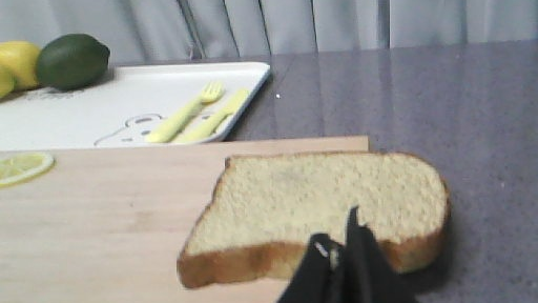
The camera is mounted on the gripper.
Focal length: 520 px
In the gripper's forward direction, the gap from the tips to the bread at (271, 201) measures 17 cm.
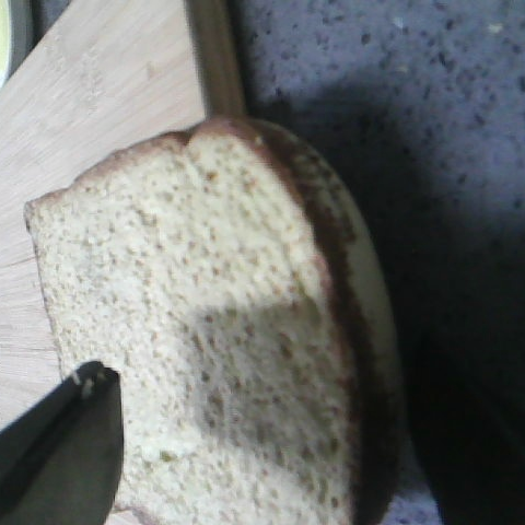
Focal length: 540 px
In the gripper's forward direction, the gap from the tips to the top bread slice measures 2 cm.
